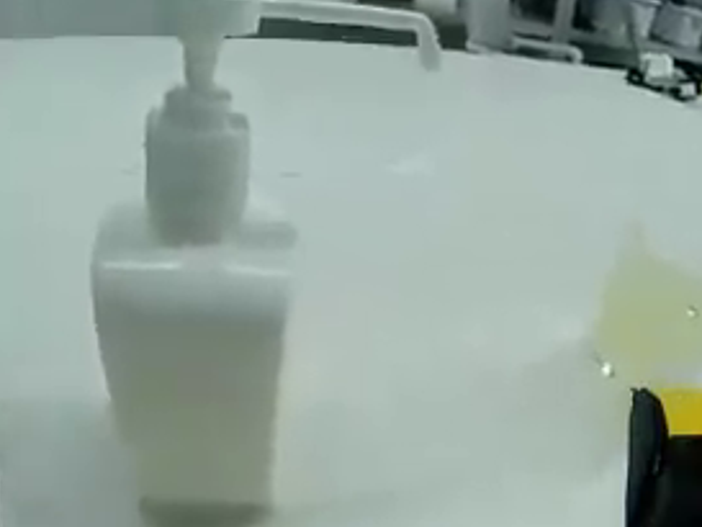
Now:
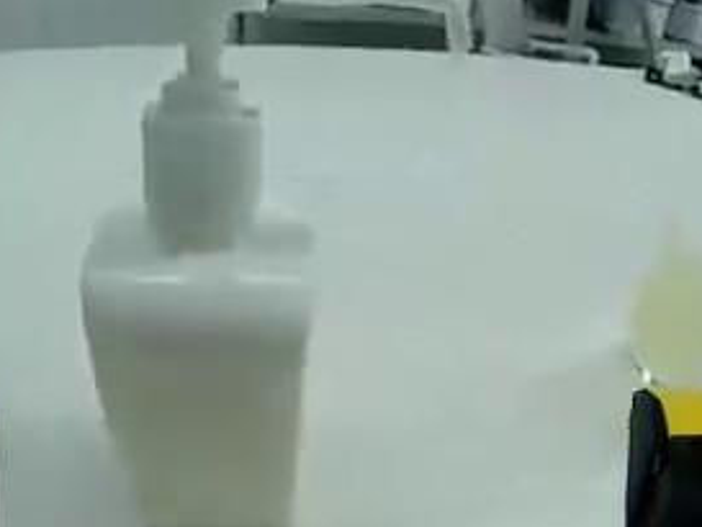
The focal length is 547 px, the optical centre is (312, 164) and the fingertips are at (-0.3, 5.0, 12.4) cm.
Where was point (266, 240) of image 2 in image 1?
[253, 237]
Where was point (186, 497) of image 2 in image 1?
[179, 471]
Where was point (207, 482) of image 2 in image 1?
[199, 453]
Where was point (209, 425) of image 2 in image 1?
[202, 400]
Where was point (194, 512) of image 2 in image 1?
[186, 485]
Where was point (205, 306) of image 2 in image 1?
[198, 293]
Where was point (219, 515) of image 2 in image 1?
[209, 488]
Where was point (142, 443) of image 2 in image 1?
[140, 419]
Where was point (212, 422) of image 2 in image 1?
[204, 397]
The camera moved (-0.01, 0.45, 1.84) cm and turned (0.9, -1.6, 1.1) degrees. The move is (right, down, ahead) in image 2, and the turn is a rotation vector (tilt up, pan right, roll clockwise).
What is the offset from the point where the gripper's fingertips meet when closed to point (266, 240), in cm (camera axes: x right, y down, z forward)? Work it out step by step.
Match in image 1: (253, 237)
Lens distortion: small
Without the rotation = (253, 237) rotated by (-0.9, 1.6, -1.1) degrees = (270, 247)
Shift in y = 247 - 240 = 7 px, too small to triangulate
Depth ≈ 13.7 cm
Right of the camera = (x - centre x) * depth / focal length = (266 - 312) * 13.7 / 547 = -1.2 cm
Down from the camera = (y - centre y) * depth / focal length = (240 - 164) * 13.7 / 547 = 1.9 cm
From the fingertips = (right, down, depth) - fingertips = (-1.2, 1.9, 13.7) - (-0.3, 5.0, 12.4) = (-0.9, -3.1, 1.3) cm
If I closed now, would that point be between the fingertips? no
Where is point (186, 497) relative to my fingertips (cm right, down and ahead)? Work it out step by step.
Match in image 1: (179, 471)
Lens distortion: too large to triangulate
Depth ≈ 14.7 cm
Right of the camera ≈ -4.0 cm
Down from the camera ≈ 10.6 cm
From the fingertips = (right, down, depth) - fingertips = (-4.0, 10.6, 14.7) - (-0.3, 5.0, 12.4) = (-3.7, 5.6, 2.3) cm
If I closed now, would that point be between the fingertips? no
